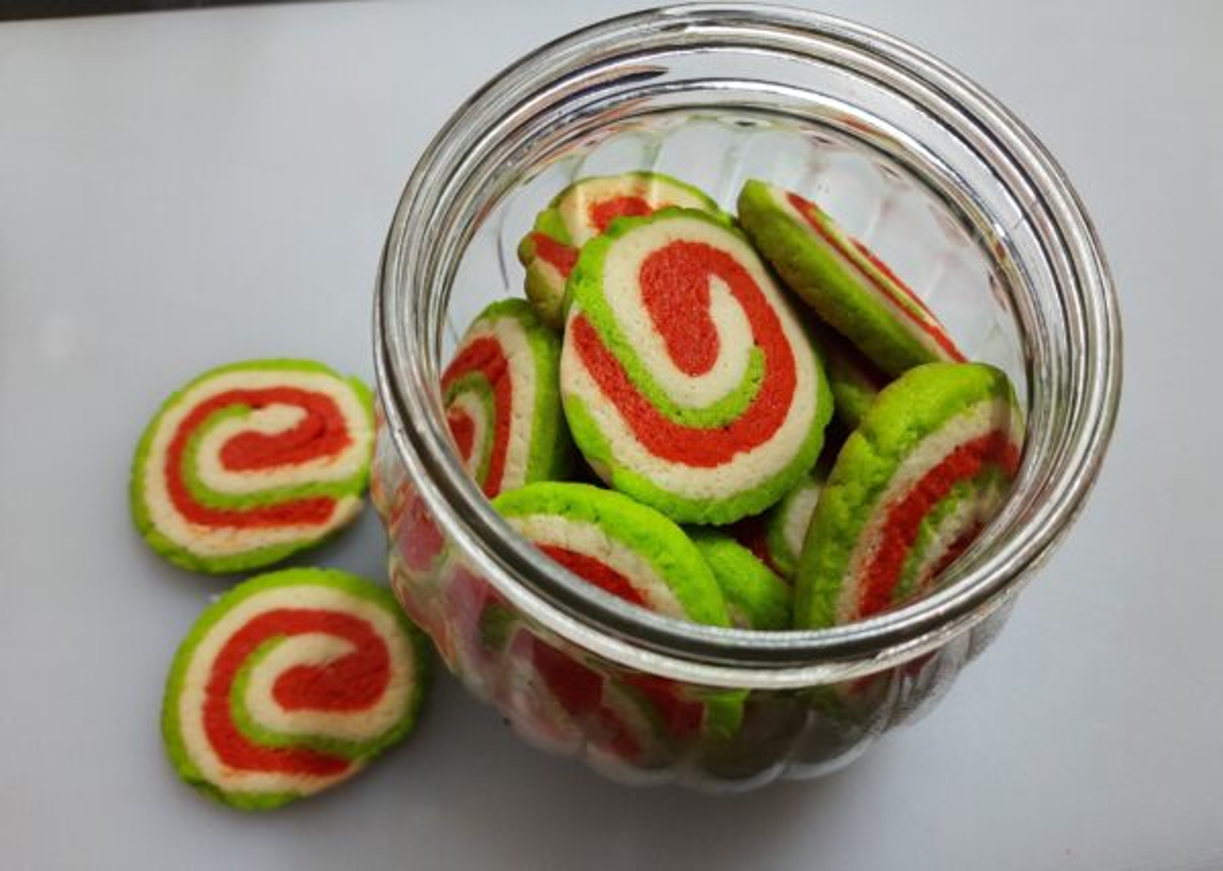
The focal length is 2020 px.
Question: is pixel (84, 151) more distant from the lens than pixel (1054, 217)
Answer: yep

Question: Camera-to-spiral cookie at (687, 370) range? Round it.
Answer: 0.31 m

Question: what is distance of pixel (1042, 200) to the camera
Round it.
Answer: 0.31 m

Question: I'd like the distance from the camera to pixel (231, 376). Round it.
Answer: 0.37 m

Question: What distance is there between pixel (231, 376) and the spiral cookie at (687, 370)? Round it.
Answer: 0.10 m

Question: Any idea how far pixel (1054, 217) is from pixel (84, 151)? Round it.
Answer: 0.19 m

